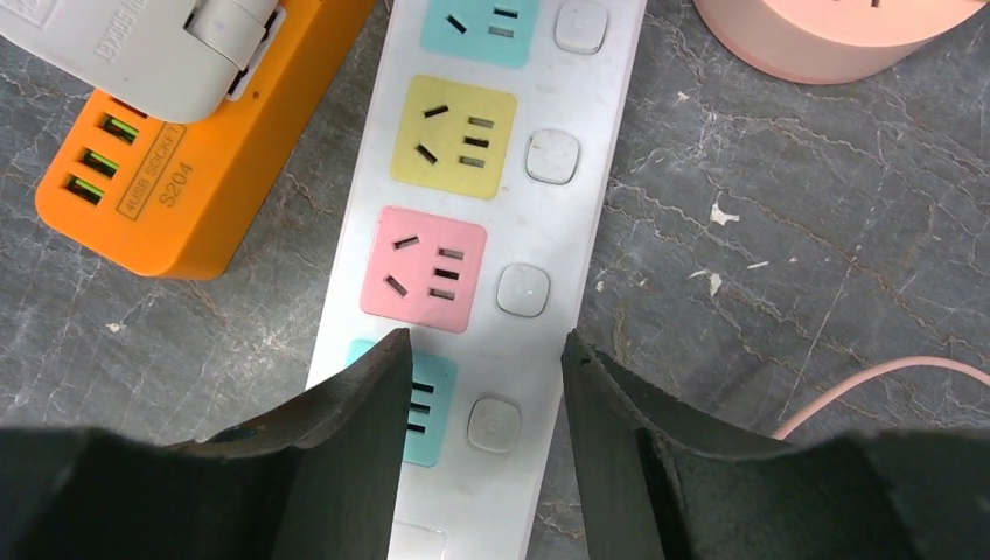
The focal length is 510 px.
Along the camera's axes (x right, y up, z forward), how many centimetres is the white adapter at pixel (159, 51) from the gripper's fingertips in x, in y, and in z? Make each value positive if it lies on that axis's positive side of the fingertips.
[-8.8, 7.8, -1.6]

